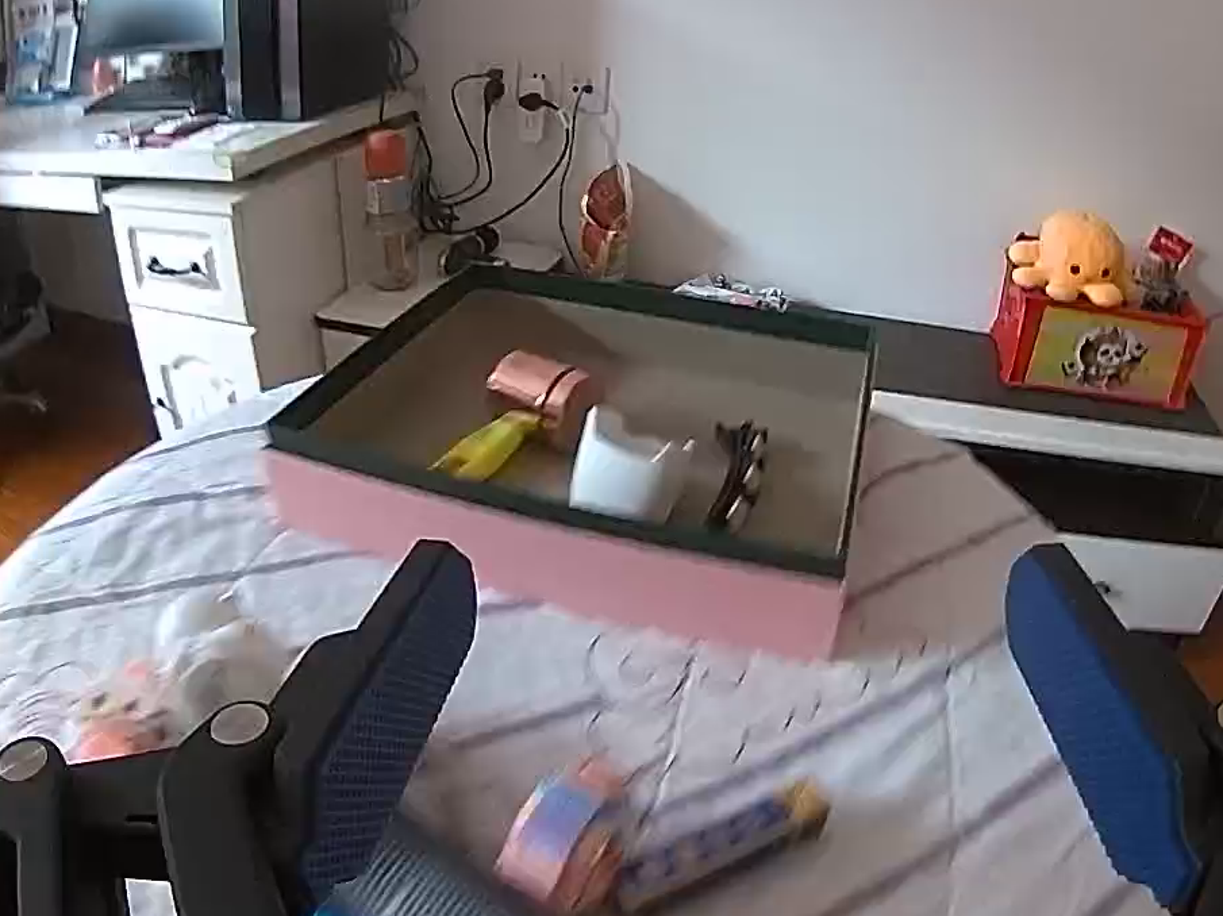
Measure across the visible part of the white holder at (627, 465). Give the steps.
Real size ~ 5.2 cm
Edge pixels: (575, 453), (685, 484)
Apparent size = sqrt((685 - 575)**2 + (484 - 453)**2) = 114 px
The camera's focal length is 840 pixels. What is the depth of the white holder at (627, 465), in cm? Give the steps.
Depth = focal length * real size / apparent size = 840 * 5.2 / 114 = 38.3 cm
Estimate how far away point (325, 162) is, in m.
1.180
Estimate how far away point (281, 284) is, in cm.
112.9
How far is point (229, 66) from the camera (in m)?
1.115
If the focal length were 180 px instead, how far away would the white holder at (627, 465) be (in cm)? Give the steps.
Depth = focal length * real size / apparent size = 180 * 5.2 / 114 = 8.2 cm
